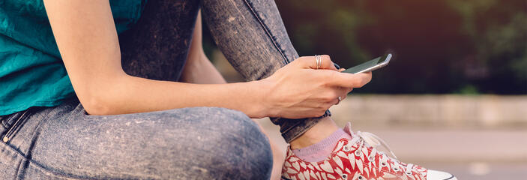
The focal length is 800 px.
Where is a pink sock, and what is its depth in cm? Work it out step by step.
Position in the image: (321, 148)
Edge pixels: (300, 158), (348, 134)
Span in pixels = sqrt((348 - 300)**2 + (158 - 134)**2) = 54 px
Real span ~ 7.5 cm
Depth = focal length * real span / span in pixels = 800 * 7.5 / 54 = 111.1 cm
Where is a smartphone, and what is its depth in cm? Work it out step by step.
Position in the image: (370, 64)
Edge pixels: (342, 72), (391, 56)
Span in pixels = sqrt((391 - 342)**2 + (72 - 56)**2) = 52 px
Real span ~ 7.0 cm
Depth = focal length * real span / span in pixels = 800 * 7.0 / 52 = 107.7 cm
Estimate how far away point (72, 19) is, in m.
0.923
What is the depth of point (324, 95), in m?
1.046
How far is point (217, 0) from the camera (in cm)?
111.5
